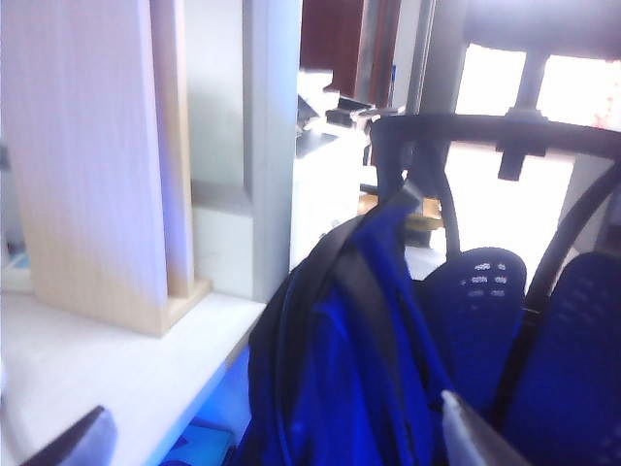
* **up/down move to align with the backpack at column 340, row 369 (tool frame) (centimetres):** 20.4 down
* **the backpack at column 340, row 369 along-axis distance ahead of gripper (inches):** 8.2
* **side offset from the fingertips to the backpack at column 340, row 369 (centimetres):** 2.5 right
